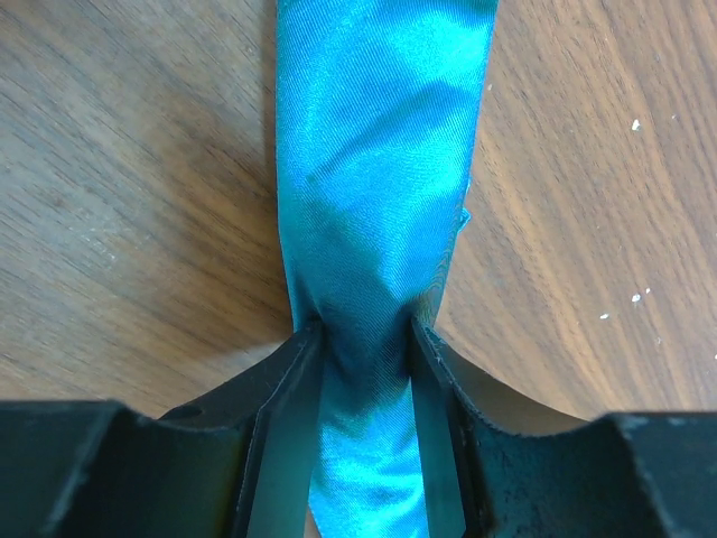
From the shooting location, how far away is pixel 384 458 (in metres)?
0.15

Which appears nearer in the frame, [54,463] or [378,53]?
[54,463]

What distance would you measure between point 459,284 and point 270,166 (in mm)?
83

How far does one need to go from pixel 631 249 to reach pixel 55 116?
21.4 cm

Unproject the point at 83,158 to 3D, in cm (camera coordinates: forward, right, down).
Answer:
(11.2, -7.3, -3.0)

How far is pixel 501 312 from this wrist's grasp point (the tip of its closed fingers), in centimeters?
6.5

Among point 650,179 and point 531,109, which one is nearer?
point 531,109

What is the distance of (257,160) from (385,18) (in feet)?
0.17

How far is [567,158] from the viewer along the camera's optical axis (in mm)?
163

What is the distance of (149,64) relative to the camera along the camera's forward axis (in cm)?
10.9

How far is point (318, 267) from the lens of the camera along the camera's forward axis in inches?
5.08

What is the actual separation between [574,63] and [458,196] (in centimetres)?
6.6

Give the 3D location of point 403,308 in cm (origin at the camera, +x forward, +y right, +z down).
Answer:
(13.7, 1.1, 1.0)

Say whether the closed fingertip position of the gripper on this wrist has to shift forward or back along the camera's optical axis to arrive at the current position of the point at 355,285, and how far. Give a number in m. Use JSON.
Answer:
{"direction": "back", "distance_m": 0.019}

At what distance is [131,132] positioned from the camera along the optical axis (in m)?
0.11

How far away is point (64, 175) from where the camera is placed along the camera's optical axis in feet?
0.37

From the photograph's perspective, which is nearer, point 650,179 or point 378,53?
point 378,53

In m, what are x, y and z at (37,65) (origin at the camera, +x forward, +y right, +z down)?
(0.102, -0.077, -0.049)

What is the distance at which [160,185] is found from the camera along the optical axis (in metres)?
0.12

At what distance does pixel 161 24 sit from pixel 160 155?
1.25 inches

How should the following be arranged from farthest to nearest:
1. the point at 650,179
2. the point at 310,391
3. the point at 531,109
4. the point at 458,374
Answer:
1. the point at 650,179
2. the point at 531,109
3. the point at 310,391
4. the point at 458,374

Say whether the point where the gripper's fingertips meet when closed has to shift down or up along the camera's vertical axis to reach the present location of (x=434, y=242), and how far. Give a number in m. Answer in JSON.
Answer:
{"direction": "up", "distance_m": 0.028}

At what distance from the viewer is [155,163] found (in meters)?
0.12

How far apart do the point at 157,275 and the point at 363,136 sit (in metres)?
0.07

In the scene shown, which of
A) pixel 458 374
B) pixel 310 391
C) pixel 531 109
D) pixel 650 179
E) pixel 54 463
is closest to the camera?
pixel 54 463

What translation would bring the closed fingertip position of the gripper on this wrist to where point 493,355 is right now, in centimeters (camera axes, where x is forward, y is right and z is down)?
(4.0, 5.6, 1.6)

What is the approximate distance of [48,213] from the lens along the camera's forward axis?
11.4 centimetres
